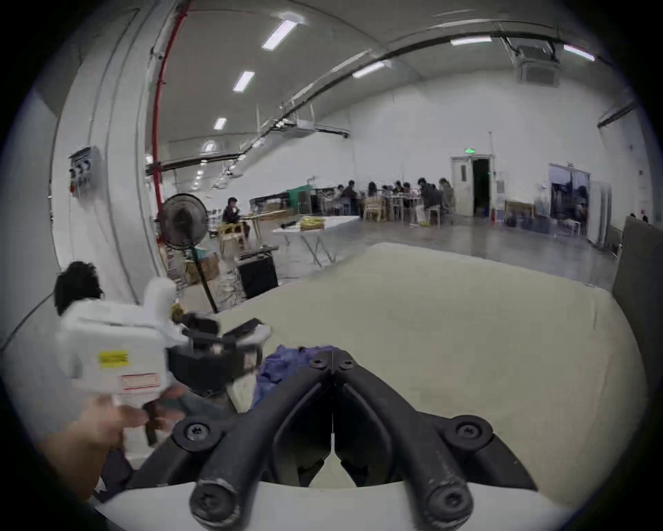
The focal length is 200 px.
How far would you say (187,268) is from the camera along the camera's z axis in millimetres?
2469

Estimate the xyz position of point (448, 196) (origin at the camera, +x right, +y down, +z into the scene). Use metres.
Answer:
(3.037, -1.784, 4.321)

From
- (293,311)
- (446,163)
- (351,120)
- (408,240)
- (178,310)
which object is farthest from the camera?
(351,120)

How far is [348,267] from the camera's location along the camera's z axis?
4.017 feet

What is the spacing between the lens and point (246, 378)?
478mm

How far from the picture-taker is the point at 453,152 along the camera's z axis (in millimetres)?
5035

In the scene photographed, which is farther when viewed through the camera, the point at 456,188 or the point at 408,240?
the point at 456,188

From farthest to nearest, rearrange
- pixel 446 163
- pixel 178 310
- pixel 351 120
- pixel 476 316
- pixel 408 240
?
1. pixel 351 120
2. pixel 446 163
3. pixel 408 240
4. pixel 178 310
5. pixel 476 316

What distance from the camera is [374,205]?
534.0 centimetres

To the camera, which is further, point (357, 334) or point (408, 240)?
point (408, 240)

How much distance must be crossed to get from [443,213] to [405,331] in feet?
16.379

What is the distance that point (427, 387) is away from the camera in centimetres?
39.5

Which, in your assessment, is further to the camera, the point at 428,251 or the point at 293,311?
the point at 428,251

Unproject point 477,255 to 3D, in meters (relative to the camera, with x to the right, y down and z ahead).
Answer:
(2.206, -0.146, 2.446)

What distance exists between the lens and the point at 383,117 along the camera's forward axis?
629.5 centimetres

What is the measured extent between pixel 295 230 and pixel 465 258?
116.5 centimetres

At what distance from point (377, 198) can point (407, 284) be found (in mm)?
4763

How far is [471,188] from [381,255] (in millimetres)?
6253

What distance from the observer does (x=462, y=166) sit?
16.572ft

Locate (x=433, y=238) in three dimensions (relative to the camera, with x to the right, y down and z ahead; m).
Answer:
(2.005, -0.541, 3.501)

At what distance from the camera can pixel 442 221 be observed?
4.623 meters

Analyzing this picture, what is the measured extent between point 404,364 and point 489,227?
18.454ft

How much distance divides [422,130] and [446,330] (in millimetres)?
7598
